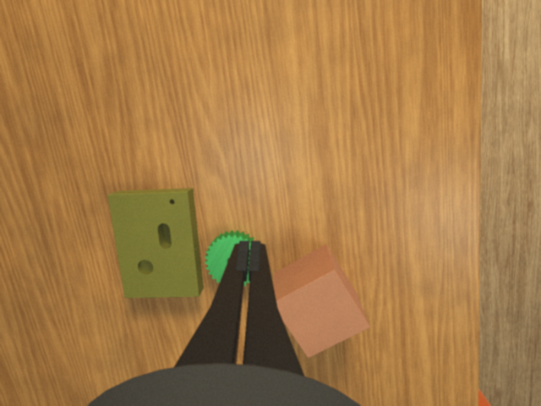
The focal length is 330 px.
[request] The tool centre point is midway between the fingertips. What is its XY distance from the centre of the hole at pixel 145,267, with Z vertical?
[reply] roughly 13.8cm
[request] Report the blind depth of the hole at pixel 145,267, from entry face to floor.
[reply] roughly 0.6cm
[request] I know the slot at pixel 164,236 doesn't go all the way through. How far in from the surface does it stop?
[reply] roughly 1.4cm
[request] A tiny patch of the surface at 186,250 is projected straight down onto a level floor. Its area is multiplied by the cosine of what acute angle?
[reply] roughly 0 degrees
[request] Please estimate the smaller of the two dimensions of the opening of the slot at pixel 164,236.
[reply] roughly 1.2cm
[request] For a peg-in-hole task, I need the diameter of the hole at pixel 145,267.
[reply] roughly 1.5cm
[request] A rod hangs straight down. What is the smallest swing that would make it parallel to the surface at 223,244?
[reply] roughly 90 degrees
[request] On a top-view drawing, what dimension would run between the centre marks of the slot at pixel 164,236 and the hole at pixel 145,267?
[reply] roughly 3.8cm
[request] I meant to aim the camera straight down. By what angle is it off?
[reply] roughly 14 degrees
